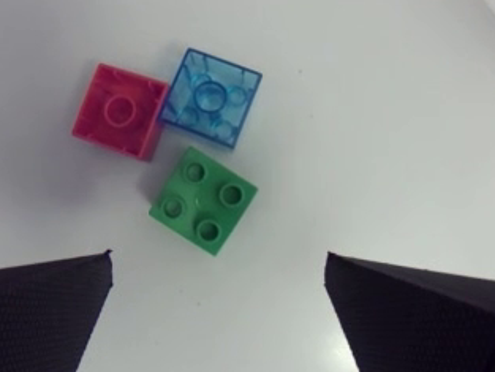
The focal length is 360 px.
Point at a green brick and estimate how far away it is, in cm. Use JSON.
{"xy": [204, 200], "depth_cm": 13.6}
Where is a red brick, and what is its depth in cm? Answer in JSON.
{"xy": [119, 110], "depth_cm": 13.9}
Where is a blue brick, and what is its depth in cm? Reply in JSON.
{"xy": [212, 97], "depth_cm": 13.8}
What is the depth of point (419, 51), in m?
0.157
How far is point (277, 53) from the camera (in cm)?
15.8
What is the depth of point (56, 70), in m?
0.159
